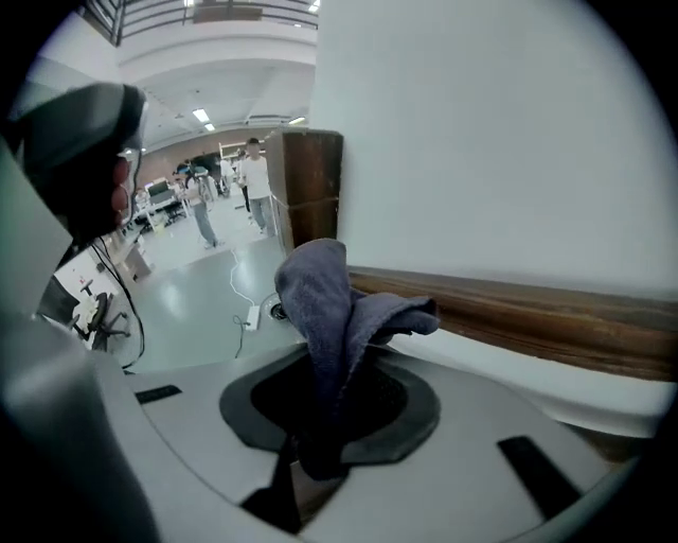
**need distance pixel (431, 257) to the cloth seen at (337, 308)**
8.6 inches

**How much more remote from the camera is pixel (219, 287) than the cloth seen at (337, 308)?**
59.7 inches

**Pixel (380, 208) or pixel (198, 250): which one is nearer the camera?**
Pixel (380, 208)

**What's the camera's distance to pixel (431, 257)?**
9.6 inches

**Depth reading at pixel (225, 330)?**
49.0 inches

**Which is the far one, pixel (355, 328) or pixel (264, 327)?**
Pixel (264, 327)

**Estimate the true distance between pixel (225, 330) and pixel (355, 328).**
65.2 inches

